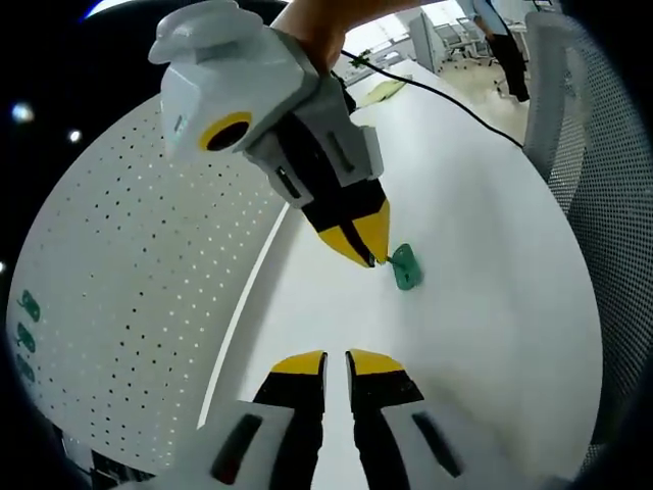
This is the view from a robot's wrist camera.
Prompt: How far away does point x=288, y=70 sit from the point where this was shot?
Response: The camera is separated from point x=288, y=70 by 2.6 in.

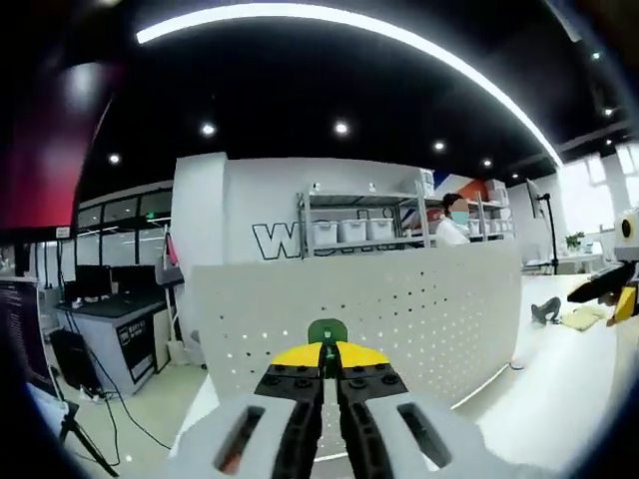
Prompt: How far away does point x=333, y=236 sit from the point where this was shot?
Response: The camera is separated from point x=333, y=236 by 88.4 in.

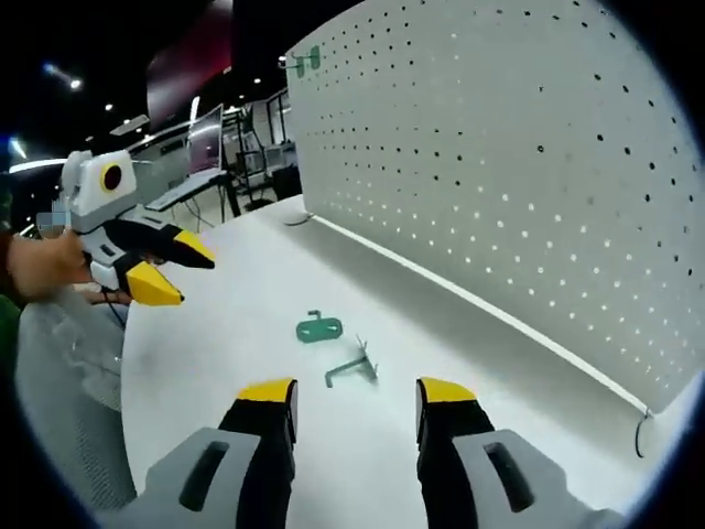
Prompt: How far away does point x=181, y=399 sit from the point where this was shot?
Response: The camera is separated from point x=181, y=399 by 6.1 in.

